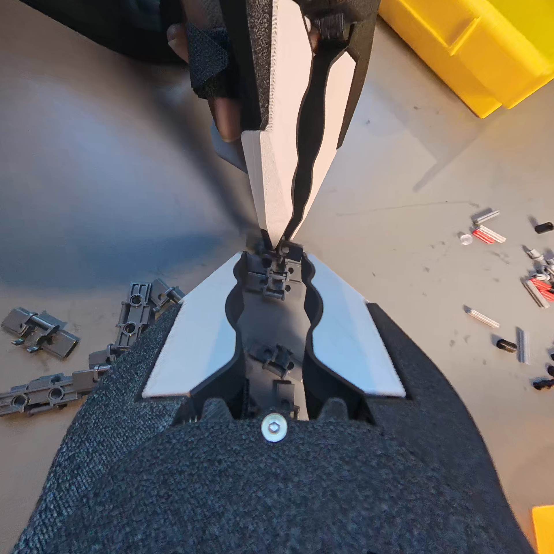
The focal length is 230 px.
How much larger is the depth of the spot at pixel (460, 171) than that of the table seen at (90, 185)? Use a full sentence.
Relative to the table seen at (90, 185), the spot at pixel (460, 171) is further back by 0.046m.
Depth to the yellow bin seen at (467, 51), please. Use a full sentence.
The yellow bin seen at (467, 51) has a depth from the camera of 0.175m.
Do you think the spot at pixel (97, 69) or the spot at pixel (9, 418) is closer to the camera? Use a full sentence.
Between the spot at pixel (9, 418) and the spot at pixel (97, 69), the nearer to the camera turns out to be the spot at pixel (9, 418).
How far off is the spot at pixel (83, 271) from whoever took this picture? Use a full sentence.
Relative to the camera, the spot at pixel (83, 271) sits at a depth of 0.140m.
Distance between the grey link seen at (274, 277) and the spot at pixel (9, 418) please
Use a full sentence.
distance from the grey link seen at (274, 277) to the spot at pixel (9, 418) is roughly 0.159m
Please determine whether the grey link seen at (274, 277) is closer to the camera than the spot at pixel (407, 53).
Yes
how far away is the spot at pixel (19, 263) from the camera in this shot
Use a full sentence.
Along the camera's viewing axis, the spot at pixel (19, 263) is 0.136m out.
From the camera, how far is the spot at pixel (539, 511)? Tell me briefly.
The spot at pixel (539, 511) is at a depth of 0.146m.
